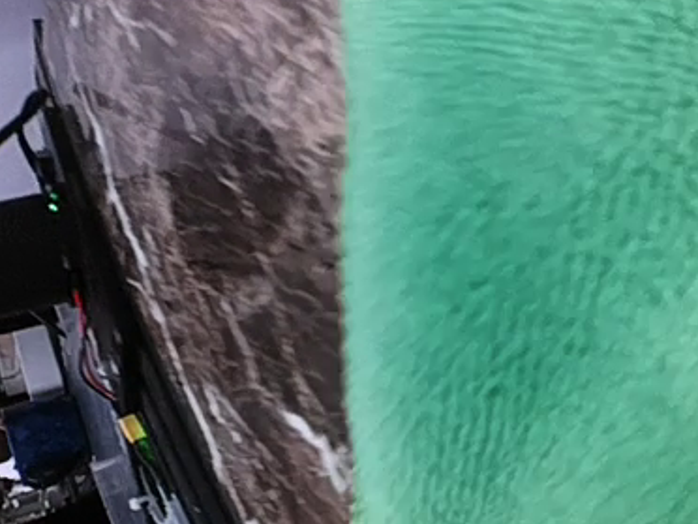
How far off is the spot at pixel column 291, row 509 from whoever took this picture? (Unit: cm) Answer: approximately 15.3 centimetres
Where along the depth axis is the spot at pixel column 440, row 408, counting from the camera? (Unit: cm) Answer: approximately 7.6 centimetres
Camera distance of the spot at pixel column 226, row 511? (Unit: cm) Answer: approximately 21.3 centimetres
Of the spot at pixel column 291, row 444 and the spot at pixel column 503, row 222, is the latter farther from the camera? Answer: no
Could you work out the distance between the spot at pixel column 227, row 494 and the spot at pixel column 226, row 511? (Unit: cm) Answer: approximately 1.4 centimetres
